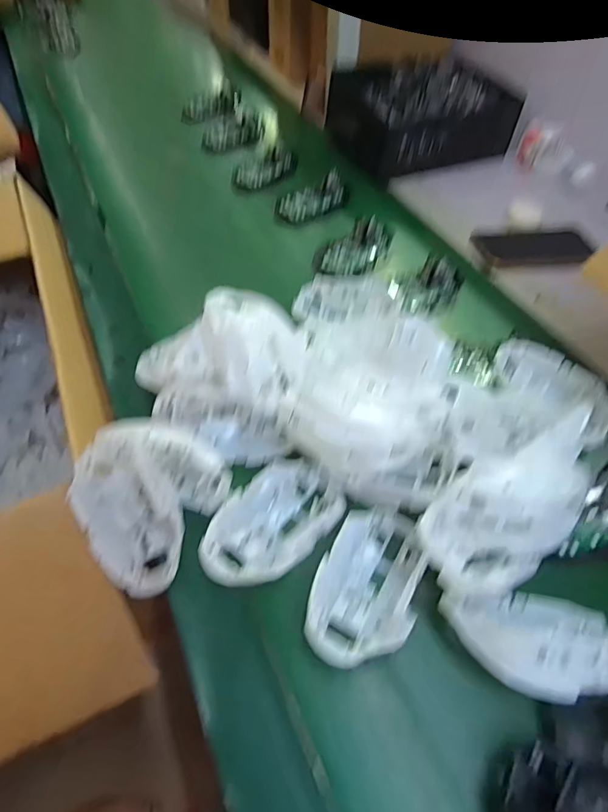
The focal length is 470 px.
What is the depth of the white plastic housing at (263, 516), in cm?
35.4
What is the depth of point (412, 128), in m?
0.68
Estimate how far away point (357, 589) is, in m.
0.31
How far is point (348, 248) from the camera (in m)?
0.56
